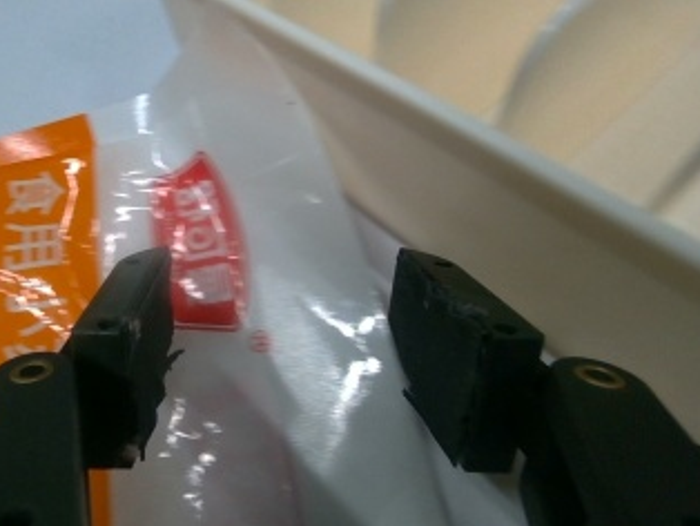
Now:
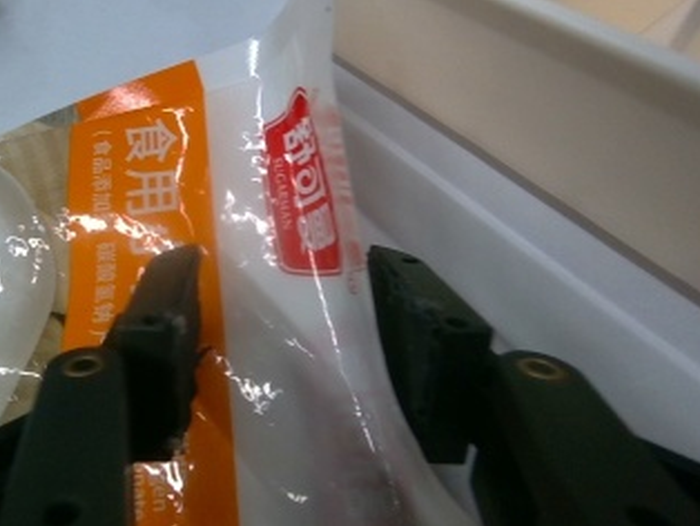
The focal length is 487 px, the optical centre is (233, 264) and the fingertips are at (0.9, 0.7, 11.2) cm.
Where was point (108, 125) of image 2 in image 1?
out of view
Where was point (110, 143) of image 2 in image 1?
out of view
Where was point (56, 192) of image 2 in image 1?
out of view
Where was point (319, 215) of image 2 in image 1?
[213, 272]
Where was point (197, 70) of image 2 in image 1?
[88, 123]
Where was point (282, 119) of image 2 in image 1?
[174, 176]
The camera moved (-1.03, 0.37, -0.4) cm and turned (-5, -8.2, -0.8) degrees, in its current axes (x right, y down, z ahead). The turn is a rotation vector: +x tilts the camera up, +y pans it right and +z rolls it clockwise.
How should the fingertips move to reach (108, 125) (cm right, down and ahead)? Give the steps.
In image 1: out of view, so can't triangulate
Depth ≈ 12.9 cm
Right of the camera = (x - centre x) * depth / focal length = (108 - 233) * 12.9 / 487 = -3.3 cm
Down from the camera = (y - centre y) * depth / focal length = (125 - 264) * 12.9 / 487 = -3.7 cm
From the fingertips = (right, down, depth) - fingertips = (-3.3, -3.7, 12.9) - (0.9, 0.7, 11.2) = (-4.2, -4.4, 1.7) cm
Is that point where the fingertips would close? no
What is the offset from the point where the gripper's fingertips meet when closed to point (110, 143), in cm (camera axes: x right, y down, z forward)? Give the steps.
In image 1: out of view, so can't triangulate
Depth ≈ 12.7 cm
Right of the camera = (x - centre x) * depth / focal length = (110 - 233) * 12.7 / 487 = -3.2 cm
Down from the camera = (y - centre y) * depth / focal length = (143 - 264) * 12.7 / 487 = -3.2 cm
From the fingertips = (right, down, depth) - fingertips = (-3.2, -3.2, 12.7) - (0.9, 0.7, 11.2) = (-4.1, -3.9, 1.5) cm
Is that point where the fingertips would close? no
